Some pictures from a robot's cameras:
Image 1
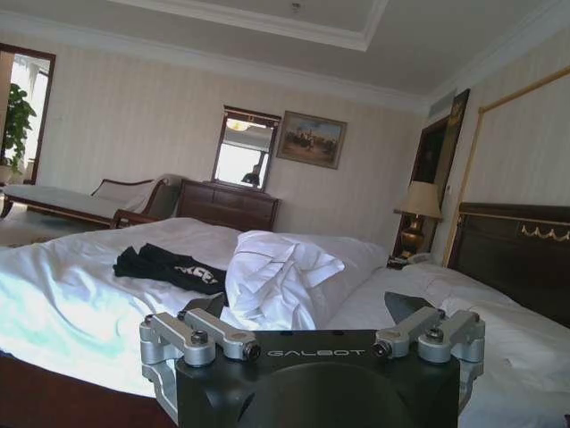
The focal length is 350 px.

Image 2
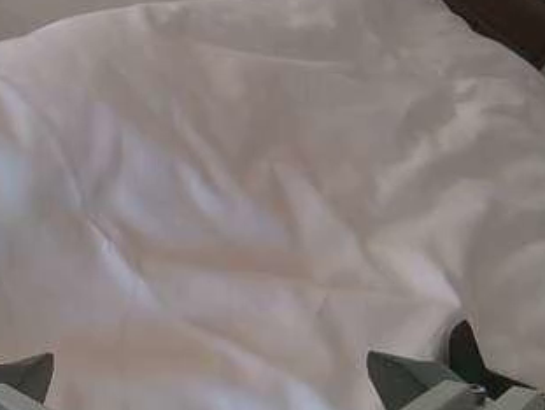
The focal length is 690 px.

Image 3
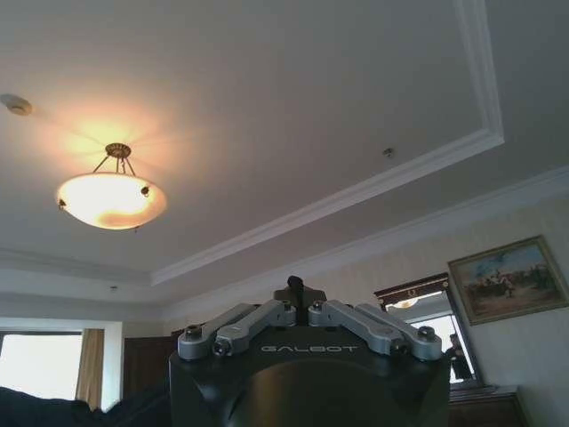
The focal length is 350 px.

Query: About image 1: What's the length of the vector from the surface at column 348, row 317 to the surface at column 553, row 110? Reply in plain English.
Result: 1.74 m or so.
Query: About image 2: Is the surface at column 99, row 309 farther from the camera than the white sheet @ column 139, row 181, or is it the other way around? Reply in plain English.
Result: The white sheet @ column 139, row 181 is the more distant one.
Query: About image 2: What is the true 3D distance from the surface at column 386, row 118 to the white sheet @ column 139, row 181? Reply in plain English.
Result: Around 0.41 m.
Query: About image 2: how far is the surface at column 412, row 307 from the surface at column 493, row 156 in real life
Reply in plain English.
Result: Approximately 0.46 m.
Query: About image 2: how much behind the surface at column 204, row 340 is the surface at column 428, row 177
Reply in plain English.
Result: By about 0.34 m.
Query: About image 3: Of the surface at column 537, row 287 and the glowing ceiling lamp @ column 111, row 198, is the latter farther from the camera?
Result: no
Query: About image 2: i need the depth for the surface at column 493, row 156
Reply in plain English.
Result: 0.86 m, roughly.
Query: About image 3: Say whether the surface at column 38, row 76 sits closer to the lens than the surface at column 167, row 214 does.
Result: yes
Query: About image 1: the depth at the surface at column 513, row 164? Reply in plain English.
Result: Depth: 2.20 m.
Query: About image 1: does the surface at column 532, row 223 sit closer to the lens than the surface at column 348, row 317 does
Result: no
